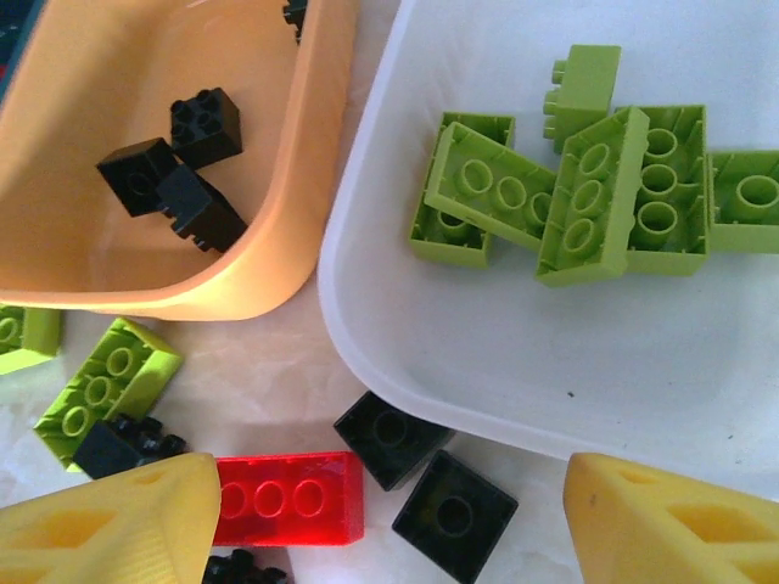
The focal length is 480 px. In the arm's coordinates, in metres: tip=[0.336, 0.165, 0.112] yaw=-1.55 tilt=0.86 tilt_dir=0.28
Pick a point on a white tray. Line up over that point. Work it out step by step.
White tray: at (653, 370)
Spot straight below the gripper: (456, 480)
Error right in the picture ≈ 0.072 m
Error up in the picture ≈ 0.039 m
Picture right, in the arm's axes = (cos(yaw), sin(yaw)) = (cos(-1.55), sin(-1.55)) = (0.021, -1.000)
Picture up, in the arm's axes = (-sin(yaw), cos(yaw)) = (1.000, 0.021)
Move = error right · picture right + error up · picture up = 0.072 · (0.021, -1.000) + 0.039 · (1.000, 0.021) = (0.041, -0.071) m
Goal = tip + move = (0.336, 0.165) + (0.041, -0.071) = (0.377, 0.094) m
Length of the move = √(0.041² + (-0.071)²) = 0.082 m
Lined up before the move (within 0.02 m)? 0.082 ≥ 0.02, so no
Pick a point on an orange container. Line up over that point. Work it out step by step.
Orange container: at (104, 69)
Spot straight below the gripper: (456, 480)
Error right in the picture ≈ -0.190 m
Error up in the picture ≈ 0.224 m
Picture right, in the arm's axes = (cos(yaw), sin(yaw)) = (cos(-1.55), sin(-1.55)) = (0.021, -1.000)
Picture up, in the arm's axes = (-sin(yaw), cos(yaw)) = (1.000, 0.021)
Move = error right · picture right + error up · picture up = -0.190 · (0.021, -1.000) + 0.224 · (1.000, 0.021) = (0.220, 0.195) m
Goal = tip + move = (0.336, 0.165) + (0.220, 0.195) = (0.556, 0.360) m
Length of the move = √(0.220² + 0.195²) = 0.294 m
Lined up before the move (within 0.02 m)? 0.294 ≥ 0.02, so no
